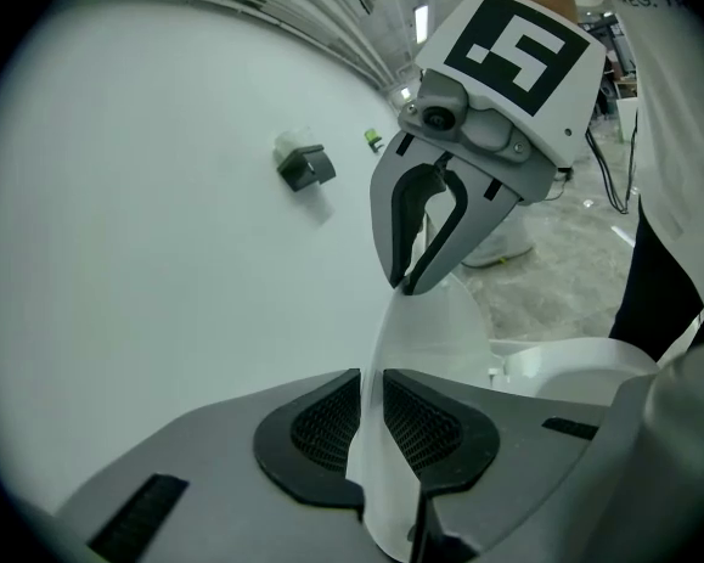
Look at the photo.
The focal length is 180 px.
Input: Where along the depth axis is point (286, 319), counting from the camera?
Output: The camera is 44.5 centimetres from point (286, 319).
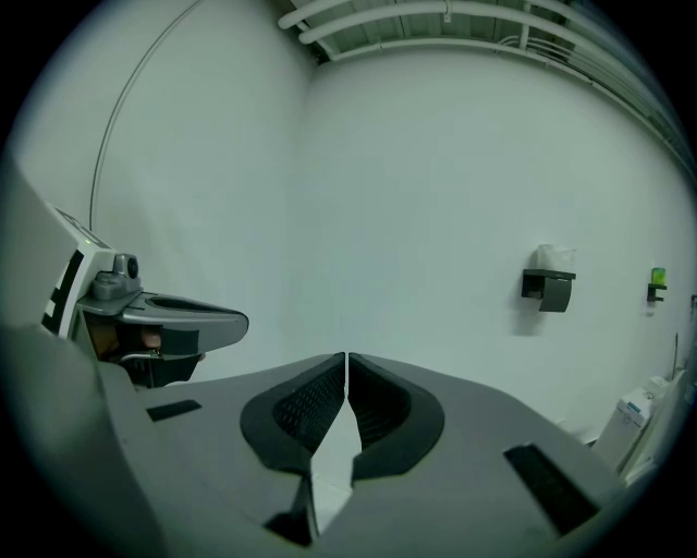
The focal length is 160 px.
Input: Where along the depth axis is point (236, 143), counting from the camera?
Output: The camera is 45.9 centimetres from point (236, 143).
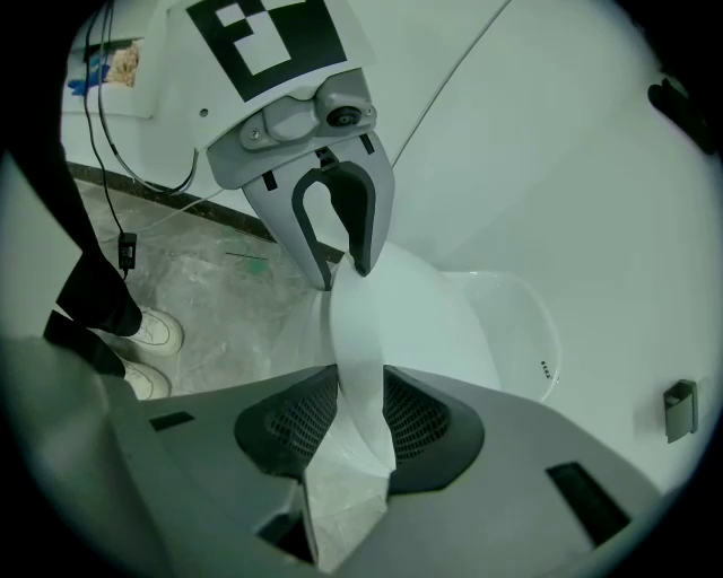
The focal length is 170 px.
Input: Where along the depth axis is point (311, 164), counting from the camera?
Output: The camera is 8.6 centimetres from point (311, 164).
